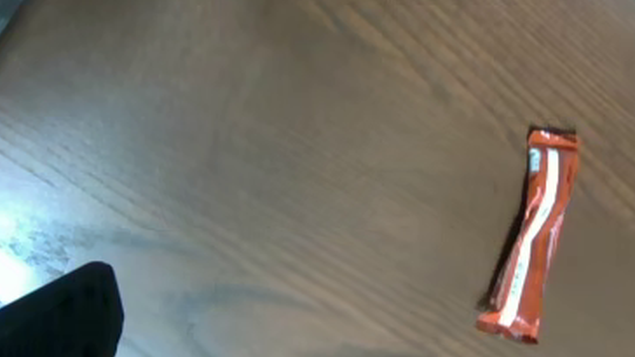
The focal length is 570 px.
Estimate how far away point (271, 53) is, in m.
0.400
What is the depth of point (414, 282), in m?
0.449
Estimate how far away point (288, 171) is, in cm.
40.7
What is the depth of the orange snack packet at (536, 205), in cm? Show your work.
Actual size ≈ 17.7 cm
Opposite edges: (505, 337), (554, 131)
Size in the image = √((554 - 505)² + (337 - 131)²) = 212 px
Distance = focal length · actual size / size in the image = 570 · 17.7 / 212 = 47.6 cm
